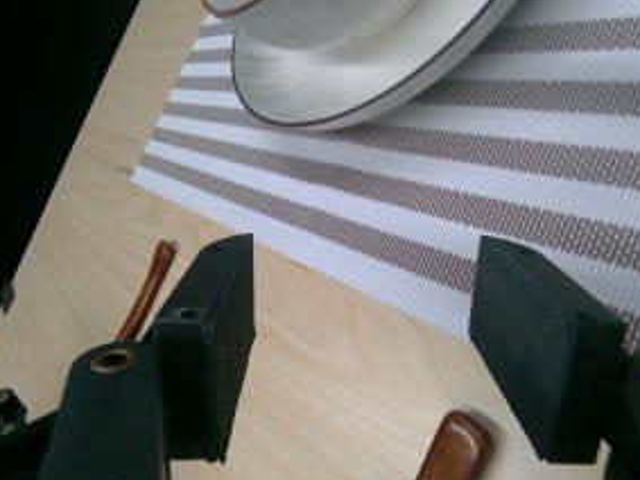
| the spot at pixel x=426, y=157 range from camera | 7.7 inches |
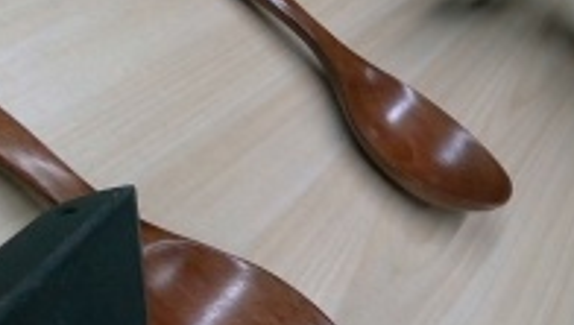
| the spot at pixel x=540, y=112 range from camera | 10.9 inches |
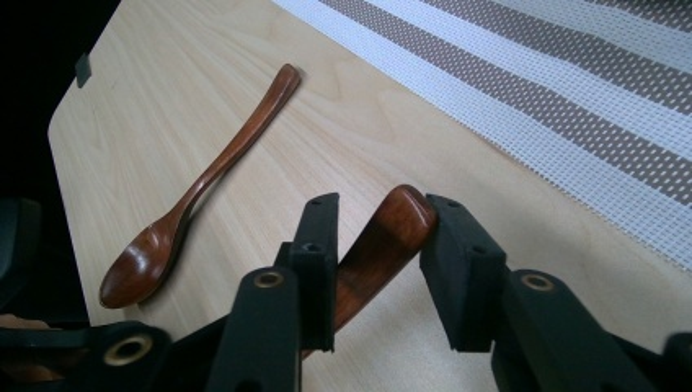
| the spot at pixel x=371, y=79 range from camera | 6.8 inches |
